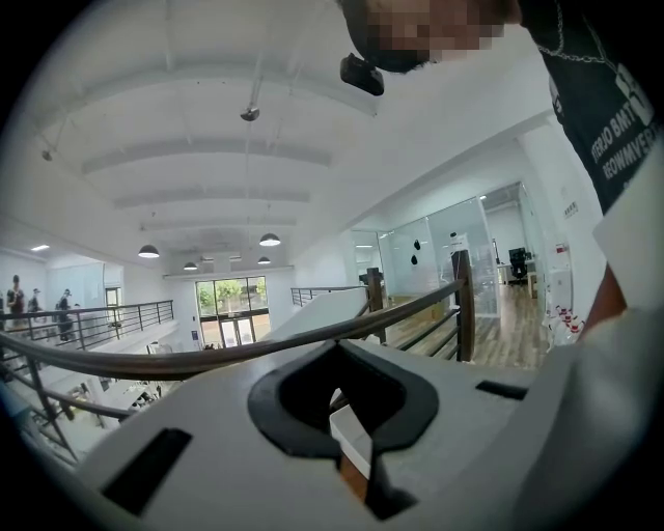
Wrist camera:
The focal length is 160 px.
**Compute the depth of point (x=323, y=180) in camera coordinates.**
3.70 metres.

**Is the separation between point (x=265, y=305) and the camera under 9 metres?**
Yes.

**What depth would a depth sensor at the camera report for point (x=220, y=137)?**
2.03 metres.

